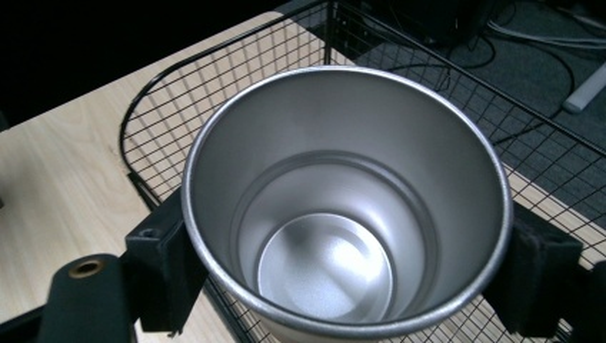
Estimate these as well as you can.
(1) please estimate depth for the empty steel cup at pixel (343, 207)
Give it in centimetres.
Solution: 12.8 cm.
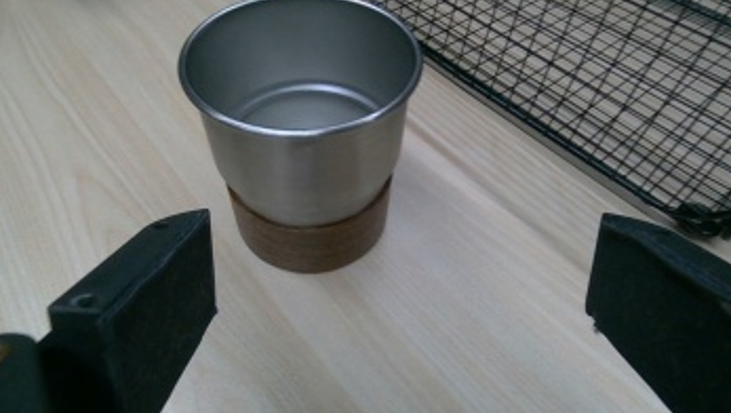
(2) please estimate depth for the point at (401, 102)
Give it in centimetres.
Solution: 13.6 cm.
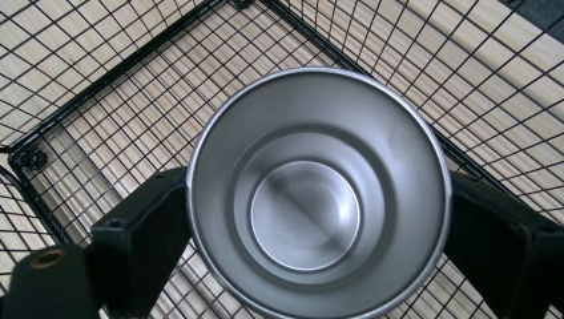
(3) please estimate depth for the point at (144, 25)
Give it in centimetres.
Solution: 21.4 cm.
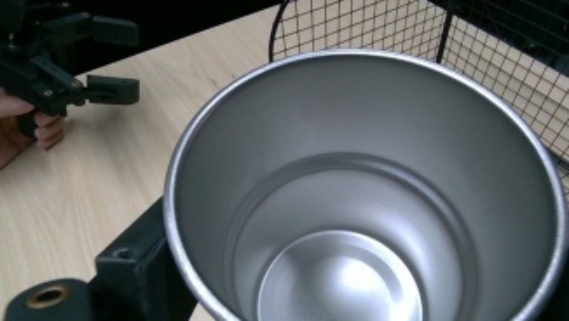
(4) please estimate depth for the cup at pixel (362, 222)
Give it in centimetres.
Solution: 12.6 cm.
